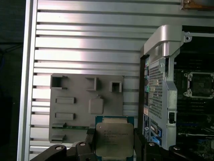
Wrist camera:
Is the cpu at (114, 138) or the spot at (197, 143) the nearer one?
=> cpu at (114, 138)
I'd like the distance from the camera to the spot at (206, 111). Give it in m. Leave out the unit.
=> 0.381
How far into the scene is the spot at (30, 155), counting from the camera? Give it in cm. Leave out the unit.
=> 39.9
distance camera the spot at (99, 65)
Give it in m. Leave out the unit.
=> 0.410
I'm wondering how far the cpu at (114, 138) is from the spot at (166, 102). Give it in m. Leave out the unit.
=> 0.138
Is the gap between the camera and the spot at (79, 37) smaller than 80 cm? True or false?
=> true
